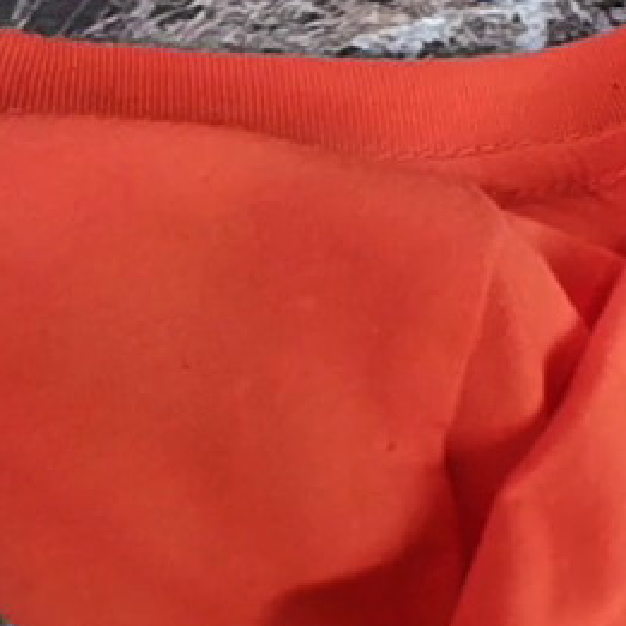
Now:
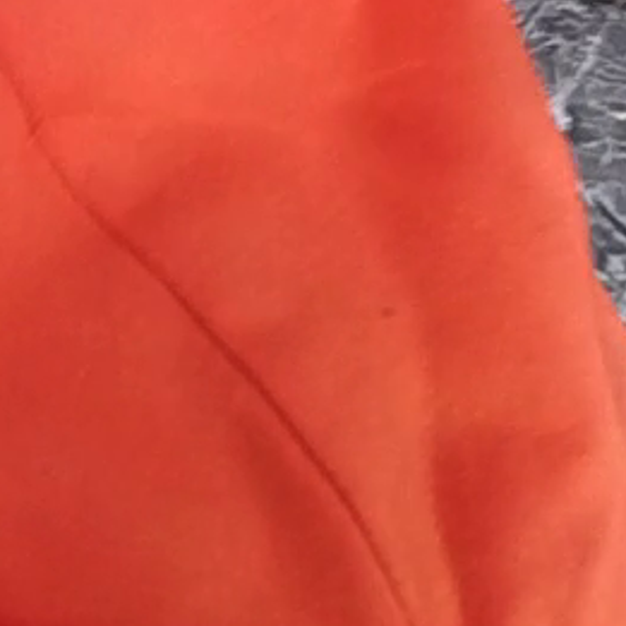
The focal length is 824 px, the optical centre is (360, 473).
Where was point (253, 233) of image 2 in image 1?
out of view
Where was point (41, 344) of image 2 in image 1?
out of view
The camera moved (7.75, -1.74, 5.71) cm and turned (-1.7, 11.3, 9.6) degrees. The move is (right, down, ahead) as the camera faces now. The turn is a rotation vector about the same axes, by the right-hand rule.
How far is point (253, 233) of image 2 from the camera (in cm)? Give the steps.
Match in image 1: out of view, so can't triangulate
Depth by eye ≈ 9.3 cm
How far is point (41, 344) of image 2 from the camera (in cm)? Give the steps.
Match in image 1: out of view, so can't triangulate
Depth by eye ≈ 8.1 cm
